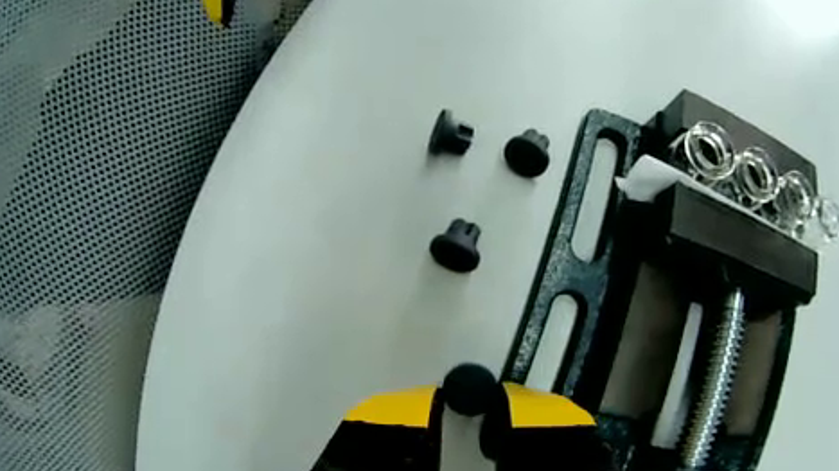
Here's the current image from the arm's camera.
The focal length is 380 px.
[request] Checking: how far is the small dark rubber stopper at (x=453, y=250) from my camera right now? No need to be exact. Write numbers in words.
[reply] Fourteen centimetres.
